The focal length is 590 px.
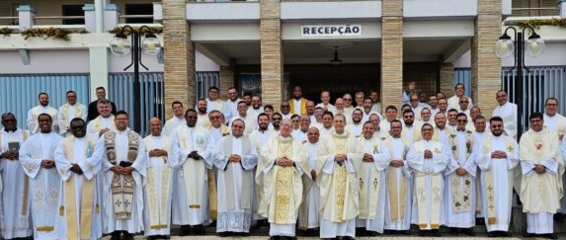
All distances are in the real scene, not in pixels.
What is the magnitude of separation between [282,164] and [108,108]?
333cm

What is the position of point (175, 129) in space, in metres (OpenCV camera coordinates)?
(-1.69, 0.15, 9.37)

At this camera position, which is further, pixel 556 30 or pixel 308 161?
pixel 556 30

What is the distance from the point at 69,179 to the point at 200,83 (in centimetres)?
849

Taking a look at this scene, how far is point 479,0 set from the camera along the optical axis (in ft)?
38.5

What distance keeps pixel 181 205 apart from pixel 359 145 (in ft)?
9.31

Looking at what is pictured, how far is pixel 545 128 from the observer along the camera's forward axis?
8901mm

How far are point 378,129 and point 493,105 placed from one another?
3.25 meters

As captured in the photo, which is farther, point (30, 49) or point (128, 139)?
point (30, 49)

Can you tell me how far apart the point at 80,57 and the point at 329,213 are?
36.2 ft

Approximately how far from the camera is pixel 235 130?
29.9ft

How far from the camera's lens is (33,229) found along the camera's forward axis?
29.0 feet

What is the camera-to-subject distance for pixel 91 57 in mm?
16445

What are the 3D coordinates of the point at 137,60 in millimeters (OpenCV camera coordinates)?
(-2550, -1042, 10429)

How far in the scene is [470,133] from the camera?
958 centimetres

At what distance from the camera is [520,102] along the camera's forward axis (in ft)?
32.4

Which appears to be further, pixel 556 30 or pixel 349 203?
pixel 556 30

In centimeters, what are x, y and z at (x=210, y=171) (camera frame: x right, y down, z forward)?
(-112, 80, 928)

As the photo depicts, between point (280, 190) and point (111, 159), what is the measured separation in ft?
7.96

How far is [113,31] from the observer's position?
642 inches

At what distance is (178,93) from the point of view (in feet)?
40.0
